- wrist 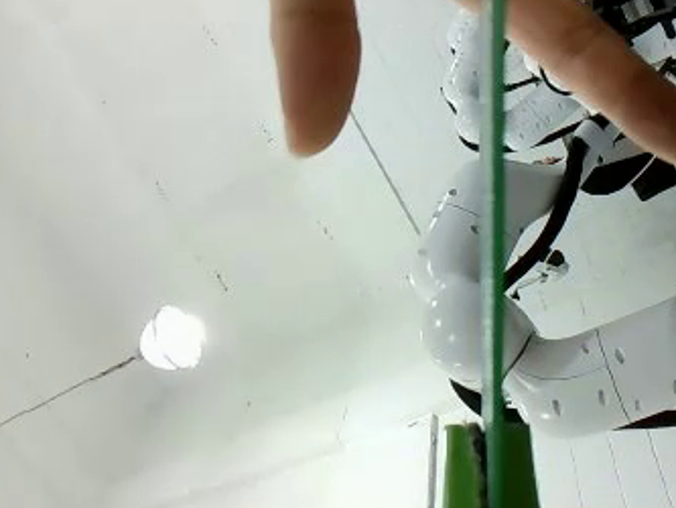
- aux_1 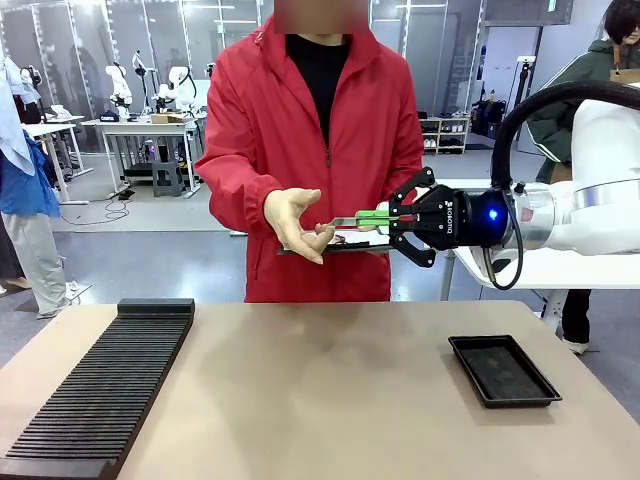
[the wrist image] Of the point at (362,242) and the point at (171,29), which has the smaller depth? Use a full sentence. Of the point at (362,242) and the point at (171,29), the one in front from the camera's view is the point at (171,29).
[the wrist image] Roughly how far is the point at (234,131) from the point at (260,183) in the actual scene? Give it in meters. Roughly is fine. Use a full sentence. Taking depth into account, the point at (234,131) and the point at (260,183) are 0.5 m apart.
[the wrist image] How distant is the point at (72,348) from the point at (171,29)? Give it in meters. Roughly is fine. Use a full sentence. The point at (171,29) and the point at (72,348) sit about 2.7 m from each other.
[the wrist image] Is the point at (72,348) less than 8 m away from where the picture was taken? Yes.
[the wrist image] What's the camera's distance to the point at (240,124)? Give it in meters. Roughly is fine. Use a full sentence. As far as I can tell, the point at (240,124) is 5.4 m from the camera.
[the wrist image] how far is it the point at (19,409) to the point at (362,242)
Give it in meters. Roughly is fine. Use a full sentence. Taking depth into account, the point at (19,409) and the point at (362,242) are 3.0 m apart.
